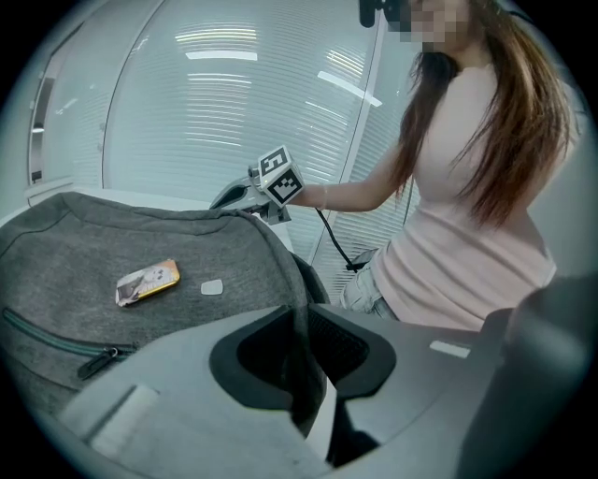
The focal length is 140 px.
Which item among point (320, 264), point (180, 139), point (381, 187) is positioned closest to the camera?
point (381, 187)

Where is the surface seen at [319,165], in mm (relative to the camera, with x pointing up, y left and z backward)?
(281, -81, -508)

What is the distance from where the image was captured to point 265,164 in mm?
233

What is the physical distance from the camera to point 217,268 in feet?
0.476

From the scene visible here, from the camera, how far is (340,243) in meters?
0.680

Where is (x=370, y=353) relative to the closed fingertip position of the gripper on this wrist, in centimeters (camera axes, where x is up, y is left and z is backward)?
(0.3, -2.4, 6.3)

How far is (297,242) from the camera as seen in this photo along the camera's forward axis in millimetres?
632

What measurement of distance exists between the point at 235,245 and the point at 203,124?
514 mm

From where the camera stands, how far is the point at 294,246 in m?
0.639

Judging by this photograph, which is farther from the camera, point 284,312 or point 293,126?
point 293,126

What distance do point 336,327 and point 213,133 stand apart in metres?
0.612

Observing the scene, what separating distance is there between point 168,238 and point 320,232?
1.815ft

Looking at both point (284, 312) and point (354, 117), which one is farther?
point (354, 117)

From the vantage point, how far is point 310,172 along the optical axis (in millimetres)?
515

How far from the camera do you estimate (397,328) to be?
0.061 m

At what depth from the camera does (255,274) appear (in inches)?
5.33

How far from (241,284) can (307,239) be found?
519 mm

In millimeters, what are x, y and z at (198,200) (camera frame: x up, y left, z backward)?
(140, 377, -460)

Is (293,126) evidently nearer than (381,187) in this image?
No

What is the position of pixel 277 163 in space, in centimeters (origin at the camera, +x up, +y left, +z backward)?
(12.6, 3.6, -22.0)

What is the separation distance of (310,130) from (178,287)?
0.582 m

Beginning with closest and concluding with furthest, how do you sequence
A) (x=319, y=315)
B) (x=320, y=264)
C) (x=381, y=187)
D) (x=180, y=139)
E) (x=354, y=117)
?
(x=319, y=315), (x=381, y=187), (x=180, y=139), (x=354, y=117), (x=320, y=264)

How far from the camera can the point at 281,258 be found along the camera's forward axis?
5.24 inches

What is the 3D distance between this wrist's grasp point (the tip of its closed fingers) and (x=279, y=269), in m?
0.039

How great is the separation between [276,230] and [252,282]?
0.273 meters

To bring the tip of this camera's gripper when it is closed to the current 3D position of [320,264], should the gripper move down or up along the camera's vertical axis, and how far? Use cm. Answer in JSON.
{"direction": "down", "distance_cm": 8.6}

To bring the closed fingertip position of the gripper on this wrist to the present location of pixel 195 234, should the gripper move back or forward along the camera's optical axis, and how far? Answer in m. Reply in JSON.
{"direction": "forward", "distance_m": 0.073}
